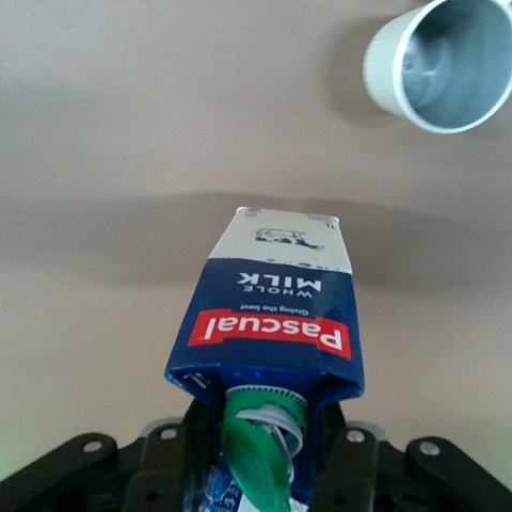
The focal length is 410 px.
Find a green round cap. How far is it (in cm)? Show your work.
Pixel: (259, 453)
Edge pixels: (221, 441), (296, 454)
Apparent size = sqrt((296 - 221)^2 + (454 - 441)^2) = 76 px
True size: about 2.4 cm
Distance from the camera = focal length * true size / apparent size = 410 * 2.4 / 76 = 12.9 cm
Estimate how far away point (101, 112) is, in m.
0.34
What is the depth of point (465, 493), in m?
0.09
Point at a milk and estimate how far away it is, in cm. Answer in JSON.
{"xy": [270, 325], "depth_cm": 13.9}
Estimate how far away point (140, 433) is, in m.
0.48
